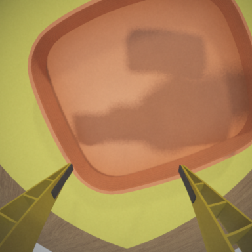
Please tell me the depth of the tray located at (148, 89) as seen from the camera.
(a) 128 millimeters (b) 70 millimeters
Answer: a
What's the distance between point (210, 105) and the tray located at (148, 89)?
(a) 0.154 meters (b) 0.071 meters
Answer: b
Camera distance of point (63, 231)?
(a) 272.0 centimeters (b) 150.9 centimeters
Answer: b
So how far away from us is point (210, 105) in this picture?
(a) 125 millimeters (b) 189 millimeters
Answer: a
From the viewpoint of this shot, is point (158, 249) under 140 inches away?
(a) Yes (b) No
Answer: a
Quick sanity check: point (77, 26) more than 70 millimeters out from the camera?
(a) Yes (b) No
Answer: a
